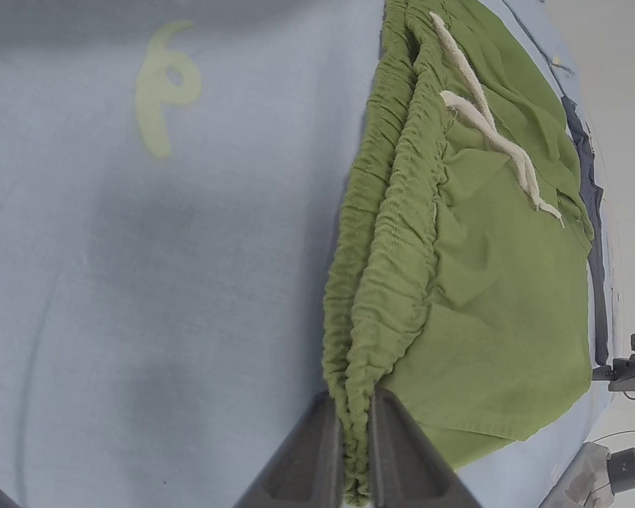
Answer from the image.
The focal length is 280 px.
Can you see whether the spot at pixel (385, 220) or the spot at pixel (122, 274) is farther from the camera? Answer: The spot at pixel (385, 220)
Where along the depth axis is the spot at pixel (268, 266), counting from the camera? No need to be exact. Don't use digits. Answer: Nine centimetres
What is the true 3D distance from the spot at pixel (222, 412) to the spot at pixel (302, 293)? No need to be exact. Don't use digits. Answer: Five centimetres
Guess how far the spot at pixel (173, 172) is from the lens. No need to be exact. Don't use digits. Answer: Eight centimetres
